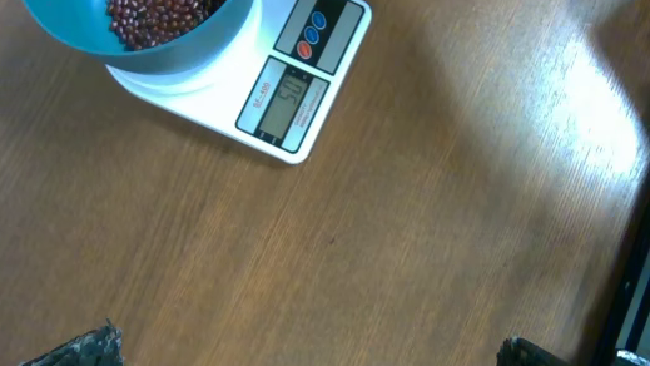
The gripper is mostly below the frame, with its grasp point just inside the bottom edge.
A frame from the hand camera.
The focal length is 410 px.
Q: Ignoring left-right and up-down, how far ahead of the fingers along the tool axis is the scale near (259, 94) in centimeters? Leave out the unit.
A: 26.9
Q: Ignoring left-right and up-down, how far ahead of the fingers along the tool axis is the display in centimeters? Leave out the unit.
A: 27.1
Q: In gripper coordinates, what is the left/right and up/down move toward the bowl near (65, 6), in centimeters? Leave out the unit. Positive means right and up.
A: [-18.5, 7.8]
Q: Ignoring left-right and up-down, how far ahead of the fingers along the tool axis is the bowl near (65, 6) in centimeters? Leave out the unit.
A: 26.4
